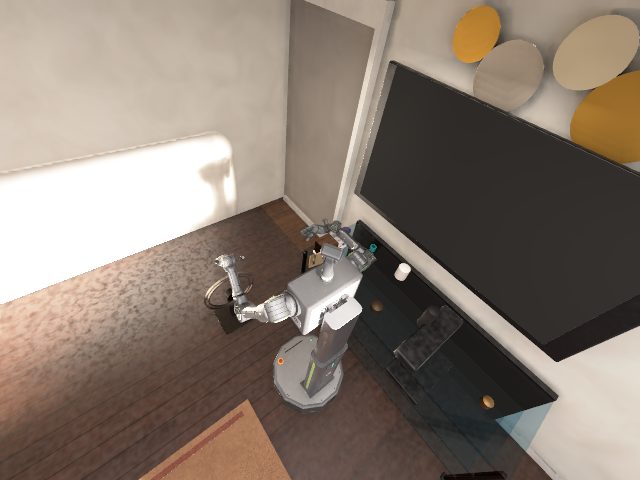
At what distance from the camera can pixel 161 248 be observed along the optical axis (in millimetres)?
3237

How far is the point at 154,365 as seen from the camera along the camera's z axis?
2.419 m

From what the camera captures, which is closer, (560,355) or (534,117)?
(534,117)

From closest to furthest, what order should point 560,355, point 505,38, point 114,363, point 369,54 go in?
point 505,38
point 560,355
point 369,54
point 114,363

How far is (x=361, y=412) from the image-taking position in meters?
2.375

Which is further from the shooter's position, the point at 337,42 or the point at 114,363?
the point at 114,363

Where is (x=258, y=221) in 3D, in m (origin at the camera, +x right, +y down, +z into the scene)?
(-0.822, -0.247, 3.714)

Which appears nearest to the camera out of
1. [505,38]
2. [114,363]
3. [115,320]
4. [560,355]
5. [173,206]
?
[505,38]

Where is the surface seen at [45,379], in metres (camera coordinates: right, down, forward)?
(-2.228, 1.132, 2.255)

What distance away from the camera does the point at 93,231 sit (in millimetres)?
2697

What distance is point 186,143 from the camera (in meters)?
2.704

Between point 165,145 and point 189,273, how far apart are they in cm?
133.7

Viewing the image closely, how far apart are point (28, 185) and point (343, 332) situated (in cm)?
264.3

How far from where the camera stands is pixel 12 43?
166.6cm

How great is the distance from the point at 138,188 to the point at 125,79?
38.36 inches

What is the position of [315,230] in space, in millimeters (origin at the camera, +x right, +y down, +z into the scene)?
(-33, -70, 2054)

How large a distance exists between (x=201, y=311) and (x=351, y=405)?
1.674m

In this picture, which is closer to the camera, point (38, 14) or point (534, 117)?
point (534, 117)

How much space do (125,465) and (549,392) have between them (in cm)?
300.9

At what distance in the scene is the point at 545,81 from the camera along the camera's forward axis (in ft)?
4.373

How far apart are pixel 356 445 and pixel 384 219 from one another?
1.893 m

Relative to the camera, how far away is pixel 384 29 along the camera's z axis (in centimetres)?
180.2

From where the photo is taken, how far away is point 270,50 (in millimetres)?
2627
